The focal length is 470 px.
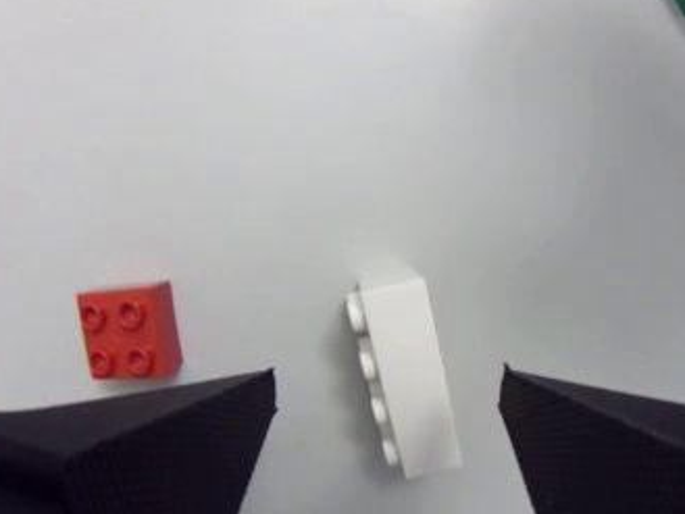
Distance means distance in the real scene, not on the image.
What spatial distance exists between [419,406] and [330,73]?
0.12m

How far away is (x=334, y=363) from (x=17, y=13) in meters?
0.21

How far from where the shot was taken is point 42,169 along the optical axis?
163 mm

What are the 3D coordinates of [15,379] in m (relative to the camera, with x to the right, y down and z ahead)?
(-0.149, 0.054, 0.171)

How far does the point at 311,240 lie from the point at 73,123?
0.11m

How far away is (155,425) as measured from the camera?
0.222 feet

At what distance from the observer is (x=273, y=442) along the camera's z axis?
0.561ft

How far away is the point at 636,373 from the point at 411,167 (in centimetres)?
12.8

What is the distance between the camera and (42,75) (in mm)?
160

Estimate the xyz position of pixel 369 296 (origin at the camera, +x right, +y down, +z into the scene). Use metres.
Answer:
(0.008, 0.012, 0.146)

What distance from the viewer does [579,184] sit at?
161 mm

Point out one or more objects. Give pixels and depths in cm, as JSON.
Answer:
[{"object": "white brick", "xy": [411, 367], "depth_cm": 14.6}, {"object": "smooth table", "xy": [365, 107], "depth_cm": 16.0}]

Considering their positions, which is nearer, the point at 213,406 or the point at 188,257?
the point at 213,406

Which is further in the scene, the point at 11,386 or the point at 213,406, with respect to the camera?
the point at 11,386

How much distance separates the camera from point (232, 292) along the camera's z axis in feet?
0.55

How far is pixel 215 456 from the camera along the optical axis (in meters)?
0.09

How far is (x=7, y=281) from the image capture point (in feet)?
0.55

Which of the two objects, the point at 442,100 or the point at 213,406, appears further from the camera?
the point at 442,100
